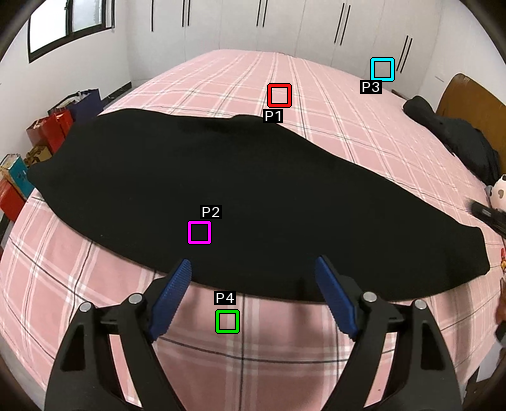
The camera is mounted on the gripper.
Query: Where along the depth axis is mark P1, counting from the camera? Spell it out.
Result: forty-four centimetres
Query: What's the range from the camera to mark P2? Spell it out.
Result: nineteen centimetres
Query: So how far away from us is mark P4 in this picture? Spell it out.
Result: fourteen centimetres
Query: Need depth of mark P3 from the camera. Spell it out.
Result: one hundred forty centimetres
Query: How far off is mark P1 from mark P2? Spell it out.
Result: forty-two centimetres
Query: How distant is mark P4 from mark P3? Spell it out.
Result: two hundred fifty-four centimetres
